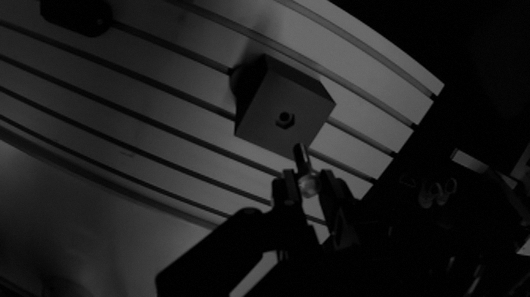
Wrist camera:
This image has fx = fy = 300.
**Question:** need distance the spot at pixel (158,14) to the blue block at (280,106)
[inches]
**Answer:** 6.7 inches

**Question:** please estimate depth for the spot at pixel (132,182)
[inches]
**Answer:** 16.3 inches

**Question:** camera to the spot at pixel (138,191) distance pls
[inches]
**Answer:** 16.6 inches

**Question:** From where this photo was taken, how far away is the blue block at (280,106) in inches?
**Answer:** 11.1 inches

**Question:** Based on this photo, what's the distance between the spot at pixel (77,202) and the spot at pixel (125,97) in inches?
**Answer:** 8.0 inches

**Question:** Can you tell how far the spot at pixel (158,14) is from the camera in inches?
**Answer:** 11.7 inches

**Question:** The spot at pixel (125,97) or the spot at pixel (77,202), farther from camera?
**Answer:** The spot at pixel (77,202)

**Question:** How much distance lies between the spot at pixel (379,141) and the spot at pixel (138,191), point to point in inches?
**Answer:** 13.7 inches

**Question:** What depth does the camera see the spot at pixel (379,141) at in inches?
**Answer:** 15.0 inches

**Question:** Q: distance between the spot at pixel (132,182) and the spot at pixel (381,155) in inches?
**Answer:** 14.0 inches

